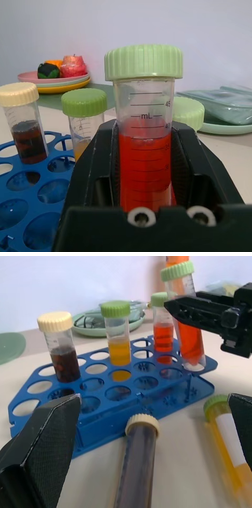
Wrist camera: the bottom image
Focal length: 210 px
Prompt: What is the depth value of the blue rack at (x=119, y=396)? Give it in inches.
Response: 9.1 inches

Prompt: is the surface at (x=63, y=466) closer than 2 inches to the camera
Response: No

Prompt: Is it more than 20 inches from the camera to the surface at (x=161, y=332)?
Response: No

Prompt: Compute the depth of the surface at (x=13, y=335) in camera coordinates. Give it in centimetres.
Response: 58.3 centimetres

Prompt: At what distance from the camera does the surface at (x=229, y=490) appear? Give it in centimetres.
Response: 17.2 centimetres

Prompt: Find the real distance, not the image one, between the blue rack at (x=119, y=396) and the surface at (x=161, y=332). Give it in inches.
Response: 4.9 inches

